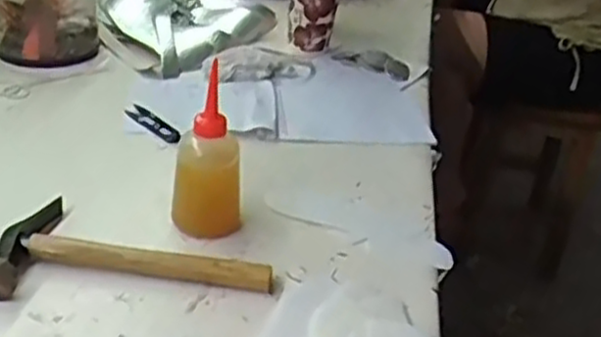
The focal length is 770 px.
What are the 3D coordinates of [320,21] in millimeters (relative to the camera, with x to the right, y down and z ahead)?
(27, -207, 1083)

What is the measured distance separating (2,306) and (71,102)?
384mm

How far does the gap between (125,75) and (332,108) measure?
0.903 feet

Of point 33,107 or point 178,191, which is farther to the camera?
point 33,107

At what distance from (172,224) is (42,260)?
0.423 ft

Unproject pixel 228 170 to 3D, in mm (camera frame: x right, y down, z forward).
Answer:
(-65, 2, 698)

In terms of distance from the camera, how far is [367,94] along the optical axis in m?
1.004

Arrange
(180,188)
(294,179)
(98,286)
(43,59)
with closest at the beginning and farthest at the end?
1. (98,286)
2. (180,188)
3. (294,179)
4. (43,59)

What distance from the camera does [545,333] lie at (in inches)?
64.23

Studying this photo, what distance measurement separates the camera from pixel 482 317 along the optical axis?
5.387 ft

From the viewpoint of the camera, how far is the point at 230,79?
3.309ft

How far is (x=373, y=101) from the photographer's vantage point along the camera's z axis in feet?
3.250

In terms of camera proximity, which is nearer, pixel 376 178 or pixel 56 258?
pixel 56 258

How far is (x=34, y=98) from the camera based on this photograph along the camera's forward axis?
3.103 feet

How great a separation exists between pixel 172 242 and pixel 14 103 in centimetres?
34.9

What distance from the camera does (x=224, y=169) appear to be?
697mm

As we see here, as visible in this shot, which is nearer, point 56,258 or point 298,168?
point 56,258

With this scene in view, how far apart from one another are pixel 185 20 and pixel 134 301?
0.610 meters

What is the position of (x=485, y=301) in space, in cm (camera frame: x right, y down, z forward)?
(39.3, 28.2, 164.4)

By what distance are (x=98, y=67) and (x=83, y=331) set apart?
490 mm

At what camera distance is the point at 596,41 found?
1593 millimetres

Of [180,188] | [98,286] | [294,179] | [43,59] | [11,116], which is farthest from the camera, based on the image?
[43,59]

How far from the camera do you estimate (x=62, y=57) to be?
103.5 centimetres
